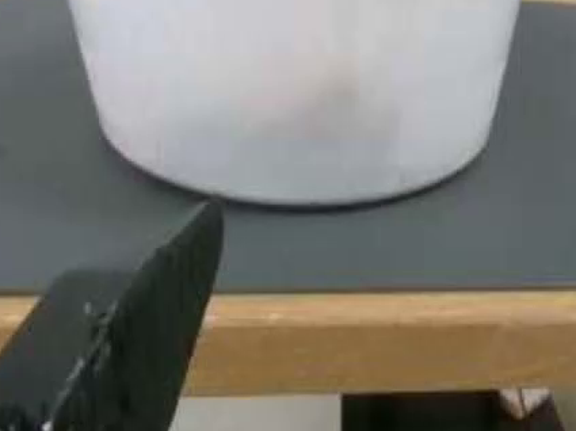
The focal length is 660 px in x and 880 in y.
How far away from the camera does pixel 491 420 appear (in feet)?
4.22

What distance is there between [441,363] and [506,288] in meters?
0.03

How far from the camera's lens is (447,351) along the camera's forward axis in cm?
23.8

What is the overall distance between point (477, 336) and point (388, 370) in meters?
0.04

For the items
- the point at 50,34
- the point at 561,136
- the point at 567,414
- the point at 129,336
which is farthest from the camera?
the point at 567,414

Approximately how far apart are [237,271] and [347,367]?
1.93 inches

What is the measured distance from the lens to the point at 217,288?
24.5 cm

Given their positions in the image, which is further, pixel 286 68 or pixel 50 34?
pixel 50 34

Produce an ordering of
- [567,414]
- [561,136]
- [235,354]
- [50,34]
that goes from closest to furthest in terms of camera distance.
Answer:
[235,354]
[561,136]
[50,34]
[567,414]

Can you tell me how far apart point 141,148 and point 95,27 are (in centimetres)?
3.9

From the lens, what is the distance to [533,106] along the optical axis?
37.6 cm

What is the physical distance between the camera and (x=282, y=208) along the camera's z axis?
0.28 meters

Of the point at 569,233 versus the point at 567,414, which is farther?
the point at 567,414

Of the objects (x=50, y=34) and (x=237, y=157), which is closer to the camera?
(x=237, y=157)

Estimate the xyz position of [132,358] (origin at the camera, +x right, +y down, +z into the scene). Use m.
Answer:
(-0.022, 0.016, 0.104)

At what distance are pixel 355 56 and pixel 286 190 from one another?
0.05 m

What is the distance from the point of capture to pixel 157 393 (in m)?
0.11

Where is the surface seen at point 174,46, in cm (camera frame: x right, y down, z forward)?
(-4.0, -4.6, 25.7)

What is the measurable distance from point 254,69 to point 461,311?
0.10 m

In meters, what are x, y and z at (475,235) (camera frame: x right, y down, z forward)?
(0.078, 0.006, 0.267)

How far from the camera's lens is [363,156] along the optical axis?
27.4 cm

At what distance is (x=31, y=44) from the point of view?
0.46 m

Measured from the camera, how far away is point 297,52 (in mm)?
250
